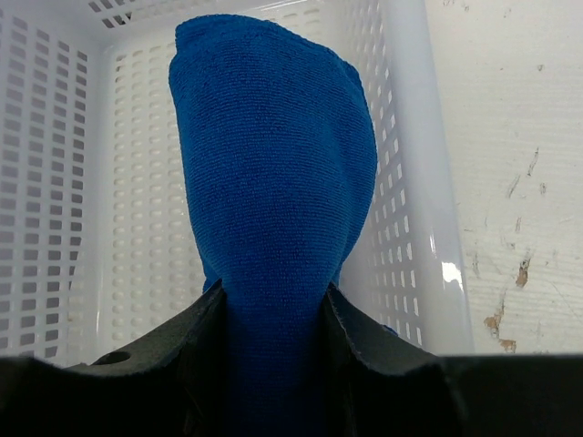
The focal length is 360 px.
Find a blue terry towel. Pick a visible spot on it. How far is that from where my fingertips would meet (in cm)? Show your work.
Where the fingertips would meet: at (277, 280), depth ≈ 14.8 cm
Blue terry towel: at (276, 127), depth ≈ 10.9 cm
Ahead = object depth - fingertip depth = 10.9 - 14.8 = -3.9 cm
Right of the fingertips ≈ 0.2 cm
Down from the fingertips ≈ -5.3 cm
Total distance = √(ahead² + right² + down²) = √((-3.9)² + 0.2² + (-5.3)²) = 6.6 cm
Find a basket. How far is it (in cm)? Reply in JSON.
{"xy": [100, 261], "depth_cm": 27.0}
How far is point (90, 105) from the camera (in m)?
0.284
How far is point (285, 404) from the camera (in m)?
0.104
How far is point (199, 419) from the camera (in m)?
0.080
